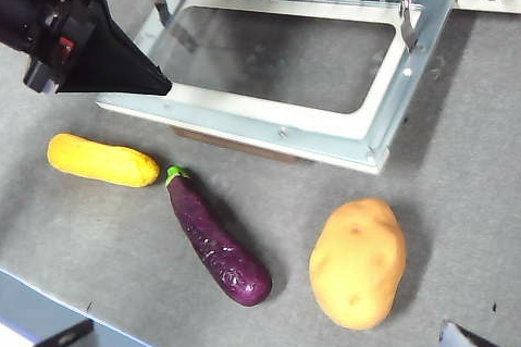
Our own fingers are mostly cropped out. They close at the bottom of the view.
| jaw tips to the potato at x=360, y=252 forward along the tool axis | 18.0 centimeters |
| the potato at x=360, y=252 lateral side vs the fingertips | Right |
